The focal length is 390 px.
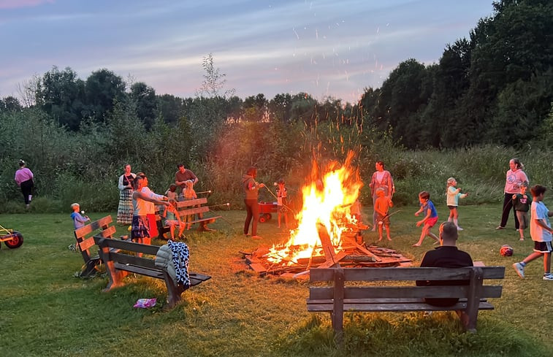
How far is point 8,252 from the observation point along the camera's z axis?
9.56 meters

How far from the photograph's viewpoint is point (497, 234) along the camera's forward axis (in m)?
10.5

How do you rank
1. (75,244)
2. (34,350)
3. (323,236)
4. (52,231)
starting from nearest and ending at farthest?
(34,350), (323,236), (75,244), (52,231)

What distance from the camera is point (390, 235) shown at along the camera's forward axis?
11.0 meters

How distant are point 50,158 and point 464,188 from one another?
20.1 meters

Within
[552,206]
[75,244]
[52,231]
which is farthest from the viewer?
[552,206]

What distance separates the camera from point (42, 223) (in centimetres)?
1345

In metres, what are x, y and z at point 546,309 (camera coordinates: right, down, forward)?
(3.95, 1.91, 5.70)

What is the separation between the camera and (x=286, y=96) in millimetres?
39594

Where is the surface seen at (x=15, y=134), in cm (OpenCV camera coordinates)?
(-1340, -225, 1998)

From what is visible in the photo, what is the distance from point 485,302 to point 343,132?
49.9ft

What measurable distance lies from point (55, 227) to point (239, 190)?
7.16 m

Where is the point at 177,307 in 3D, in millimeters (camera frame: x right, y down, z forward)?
(-1470, 1928, 5801)

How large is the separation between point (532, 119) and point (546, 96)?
2.14m

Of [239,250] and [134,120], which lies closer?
[239,250]

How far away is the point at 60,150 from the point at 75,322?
17111 mm

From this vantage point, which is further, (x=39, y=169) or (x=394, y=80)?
(x=394, y=80)

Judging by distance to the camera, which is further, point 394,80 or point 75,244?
point 394,80

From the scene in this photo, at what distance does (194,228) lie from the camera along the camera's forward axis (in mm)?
12453

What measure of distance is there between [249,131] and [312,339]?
52.7ft

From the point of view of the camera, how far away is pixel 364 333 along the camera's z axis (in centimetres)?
473

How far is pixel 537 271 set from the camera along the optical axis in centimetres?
729

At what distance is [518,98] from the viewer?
34.0 meters
